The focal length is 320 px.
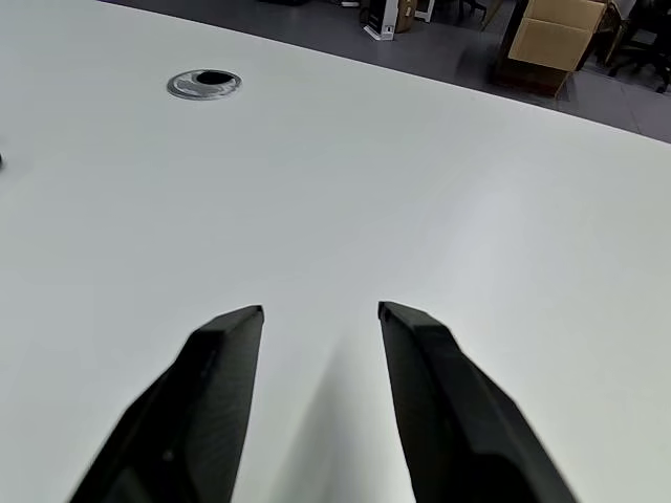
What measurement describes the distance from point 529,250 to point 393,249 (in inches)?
3.56

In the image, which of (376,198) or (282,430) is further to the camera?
(376,198)

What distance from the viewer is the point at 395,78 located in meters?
0.347

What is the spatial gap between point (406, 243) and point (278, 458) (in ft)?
0.450

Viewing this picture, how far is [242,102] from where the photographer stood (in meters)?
0.293

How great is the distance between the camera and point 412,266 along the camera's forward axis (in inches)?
7.51

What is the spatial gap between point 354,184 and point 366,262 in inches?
2.80

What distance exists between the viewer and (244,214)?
206 millimetres

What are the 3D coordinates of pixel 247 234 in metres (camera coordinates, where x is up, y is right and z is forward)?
(0.024, -0.052, 0.196)

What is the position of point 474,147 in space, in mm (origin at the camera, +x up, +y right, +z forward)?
(111, 124, 279)

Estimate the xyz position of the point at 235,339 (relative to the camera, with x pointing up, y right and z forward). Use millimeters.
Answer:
(-16, -24, 77)

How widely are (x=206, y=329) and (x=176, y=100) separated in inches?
11.67

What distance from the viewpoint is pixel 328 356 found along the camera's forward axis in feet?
0.480

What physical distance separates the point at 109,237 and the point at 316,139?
0.171 m

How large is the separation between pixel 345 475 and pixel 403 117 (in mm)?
295

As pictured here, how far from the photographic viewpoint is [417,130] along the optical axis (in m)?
0.289

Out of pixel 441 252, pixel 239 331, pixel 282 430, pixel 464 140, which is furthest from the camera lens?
pixel 464 140

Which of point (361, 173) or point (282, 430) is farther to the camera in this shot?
point (361, 173)

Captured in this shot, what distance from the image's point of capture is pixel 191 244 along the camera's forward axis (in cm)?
18.5

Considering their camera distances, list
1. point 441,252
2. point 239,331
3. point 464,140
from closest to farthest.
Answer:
point 239,331
point 441,252
point 464,140

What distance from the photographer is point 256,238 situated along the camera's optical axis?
19.4 cm

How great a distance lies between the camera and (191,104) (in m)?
0.288

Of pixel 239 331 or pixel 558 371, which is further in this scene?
pixel 558 371
